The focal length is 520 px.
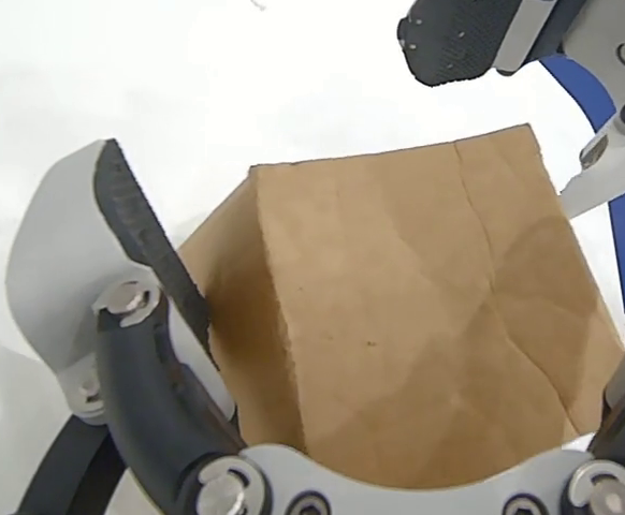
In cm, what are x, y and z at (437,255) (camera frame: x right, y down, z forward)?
(3.0, 0.0, 12.5)

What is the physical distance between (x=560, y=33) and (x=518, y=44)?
2.6 centimetres

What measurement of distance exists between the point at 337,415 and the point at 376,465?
0.012 meters

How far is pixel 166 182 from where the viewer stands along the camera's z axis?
0.675 ft

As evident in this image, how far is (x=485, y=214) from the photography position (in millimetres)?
132

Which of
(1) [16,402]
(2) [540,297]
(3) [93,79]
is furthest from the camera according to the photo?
(3) [93,79]

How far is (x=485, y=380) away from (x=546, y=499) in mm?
58

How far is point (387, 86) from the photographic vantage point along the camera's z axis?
32.1cm

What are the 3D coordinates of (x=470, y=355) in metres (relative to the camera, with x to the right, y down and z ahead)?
(0.036, 0.023, 0.118)

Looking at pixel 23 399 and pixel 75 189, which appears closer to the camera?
pixel 75 189

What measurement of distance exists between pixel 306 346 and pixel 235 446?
1.34 inches

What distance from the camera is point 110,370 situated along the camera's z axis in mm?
76

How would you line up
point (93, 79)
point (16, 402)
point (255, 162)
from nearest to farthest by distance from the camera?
point (16, 402) → point (93, 79) → point (255, 162)

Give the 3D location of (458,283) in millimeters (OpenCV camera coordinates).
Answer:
(35, 7, 124)

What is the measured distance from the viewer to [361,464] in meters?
0.106

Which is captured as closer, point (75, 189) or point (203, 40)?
point (75, 189)

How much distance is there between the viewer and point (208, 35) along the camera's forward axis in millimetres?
249

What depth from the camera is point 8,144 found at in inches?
7.04

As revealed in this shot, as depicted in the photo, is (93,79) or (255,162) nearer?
(93,79)

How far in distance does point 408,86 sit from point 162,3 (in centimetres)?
16.7

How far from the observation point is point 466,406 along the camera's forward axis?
0.115 m

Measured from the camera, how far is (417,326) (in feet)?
0.387
